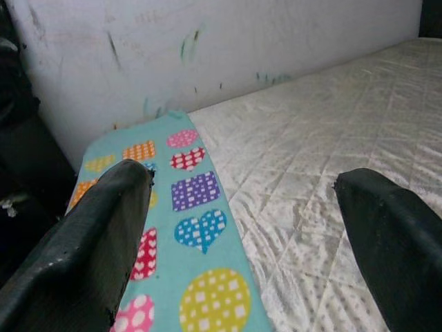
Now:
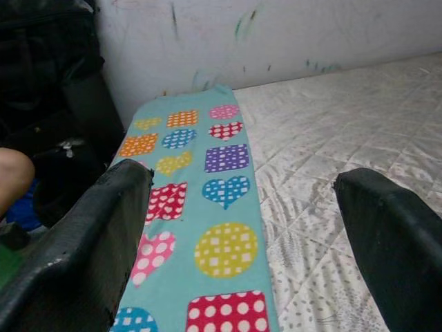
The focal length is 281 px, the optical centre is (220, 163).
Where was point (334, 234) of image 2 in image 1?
[329, 262]
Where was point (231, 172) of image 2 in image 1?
[202, 207]
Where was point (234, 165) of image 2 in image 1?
[204, 198]
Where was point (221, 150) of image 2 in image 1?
[187, 182]
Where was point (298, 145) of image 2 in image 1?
[267, 164]
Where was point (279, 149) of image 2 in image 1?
[248, 171]
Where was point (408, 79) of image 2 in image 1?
[355, 81]
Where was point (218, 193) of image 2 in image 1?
[193, 235]
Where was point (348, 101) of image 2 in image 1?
[305, 110]
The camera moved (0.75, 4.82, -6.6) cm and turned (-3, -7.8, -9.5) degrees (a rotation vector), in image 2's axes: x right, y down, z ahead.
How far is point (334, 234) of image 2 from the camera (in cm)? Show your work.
In image 1: (329, 262)
Lens distortion: small
With the camera's turn undone = (329, 262) rotated by (3, 7.8, 9.5) degrees = (355, 272)
Shift in y = 272 - 234 = 38 px
Pixels from centre = 272 - 163 = 109 px
Depth = (focal length × move down - pixels from centre × move ahead) / shift = (281 × 4.82 - 109 × (-6.6)) / 38 = (1354.42 - (-719.4)) / 38 = 2073.82 / 38 = 54.6 cm
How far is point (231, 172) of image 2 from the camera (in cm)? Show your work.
In image 1: (202, 207)
Lens distortion: small
With the camera's turn undone = (202, 207) rotated by (3, 7.8, 9.5) degrees = (234, 192)
Shift in y = 192 - 172 = 20 px
Pixels from centre = 192 - 163 = 29 px
Depth = (focal length × move down - pixels from centre × move ahead) / shift = (281 × 4.82 - 29 × (-6.6)) / 20 = (1354.42 - (-191.4)) / 20 = 1545.82 / 20 = 77.3 cm
